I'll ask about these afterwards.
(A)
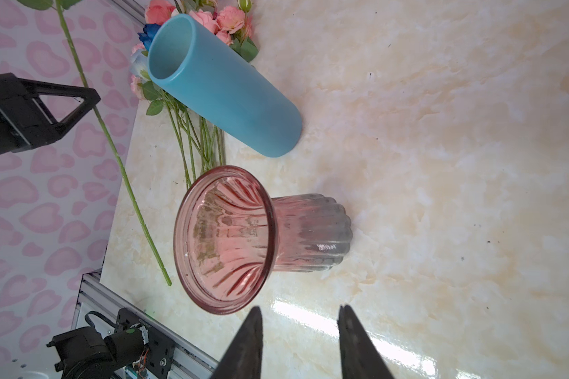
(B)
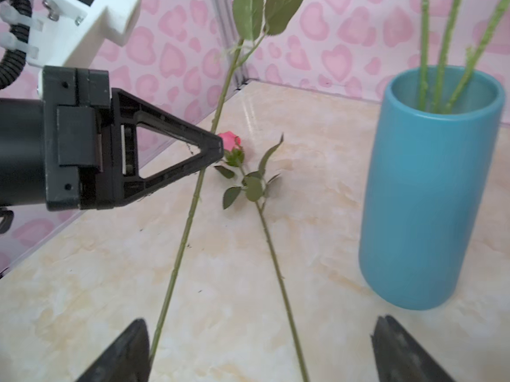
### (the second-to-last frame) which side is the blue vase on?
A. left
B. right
A

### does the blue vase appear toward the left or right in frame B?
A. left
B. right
B

